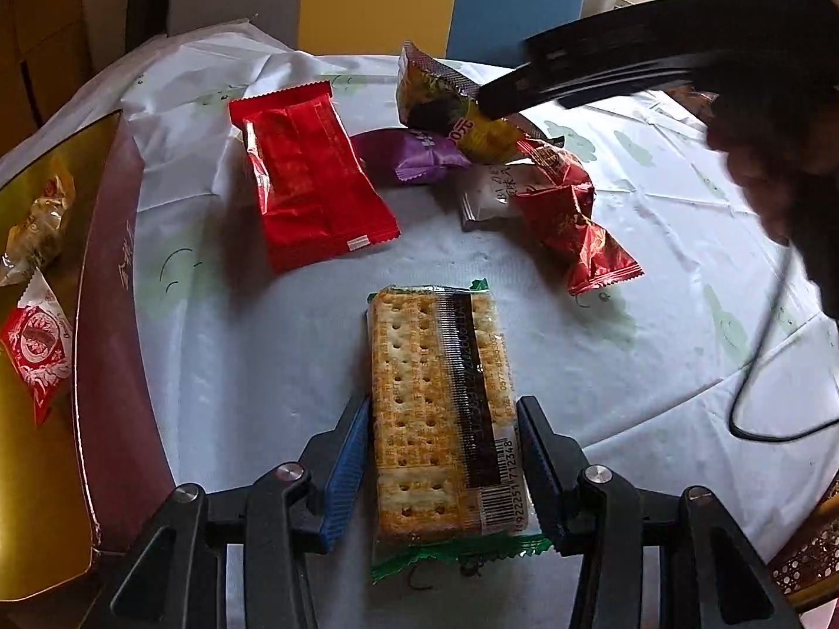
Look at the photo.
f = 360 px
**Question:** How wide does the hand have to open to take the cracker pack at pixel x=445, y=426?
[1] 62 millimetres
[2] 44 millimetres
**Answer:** 2

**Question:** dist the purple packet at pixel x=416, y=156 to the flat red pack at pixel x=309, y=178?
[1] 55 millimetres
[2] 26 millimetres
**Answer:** 1

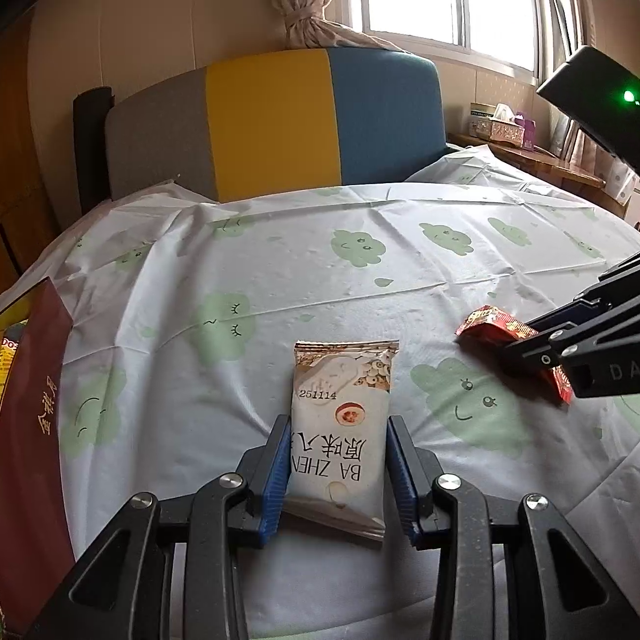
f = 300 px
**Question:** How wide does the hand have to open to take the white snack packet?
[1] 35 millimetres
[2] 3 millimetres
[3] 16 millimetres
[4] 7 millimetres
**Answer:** 1

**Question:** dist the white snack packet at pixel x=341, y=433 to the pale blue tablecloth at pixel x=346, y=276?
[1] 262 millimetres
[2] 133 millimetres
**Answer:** 2

